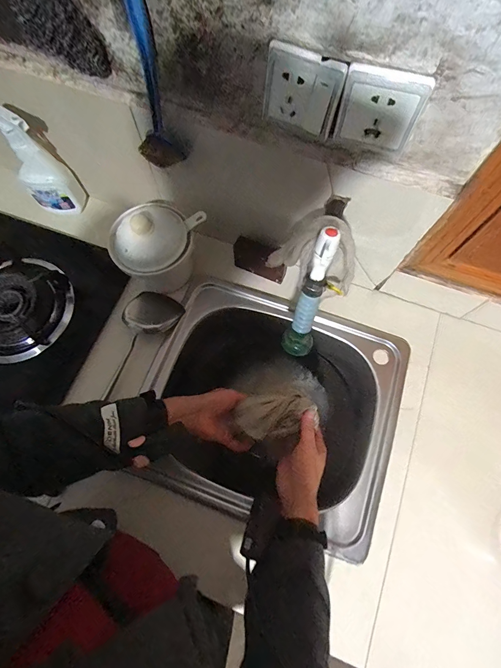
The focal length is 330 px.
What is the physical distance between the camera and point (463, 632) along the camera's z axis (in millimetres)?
514

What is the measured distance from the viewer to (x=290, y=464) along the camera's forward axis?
46.5 centimetres

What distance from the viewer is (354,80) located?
0.379 metres

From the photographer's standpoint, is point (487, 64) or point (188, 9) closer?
point (487, 64)

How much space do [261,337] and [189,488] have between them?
13.28 inches

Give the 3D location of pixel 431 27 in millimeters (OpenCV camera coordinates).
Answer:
(177, -300, 325)

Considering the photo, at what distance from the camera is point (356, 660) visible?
1.656 ft

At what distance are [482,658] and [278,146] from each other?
32.98 inches

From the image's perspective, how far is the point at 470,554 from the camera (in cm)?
54.1

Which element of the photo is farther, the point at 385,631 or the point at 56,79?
the point at 56,79

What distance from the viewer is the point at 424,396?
0.630 metres

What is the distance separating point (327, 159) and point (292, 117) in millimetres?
76

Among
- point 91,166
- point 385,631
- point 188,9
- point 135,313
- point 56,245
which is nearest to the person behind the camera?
point 188,9

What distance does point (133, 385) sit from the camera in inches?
24.95

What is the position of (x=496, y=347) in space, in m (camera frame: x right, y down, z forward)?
(0.502, 0.027, 0.678)

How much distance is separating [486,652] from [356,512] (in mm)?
265

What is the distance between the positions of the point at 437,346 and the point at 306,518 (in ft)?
1.469

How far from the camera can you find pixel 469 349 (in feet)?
2.217

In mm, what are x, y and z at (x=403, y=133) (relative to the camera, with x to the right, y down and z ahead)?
(186, -244, 404)

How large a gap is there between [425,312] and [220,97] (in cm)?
55.8

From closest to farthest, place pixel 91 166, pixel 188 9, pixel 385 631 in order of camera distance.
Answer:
pixel 188 9, pixel 385 631, pixel 91 166

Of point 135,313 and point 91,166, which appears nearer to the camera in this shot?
point 135,313

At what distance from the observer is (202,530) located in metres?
0.576
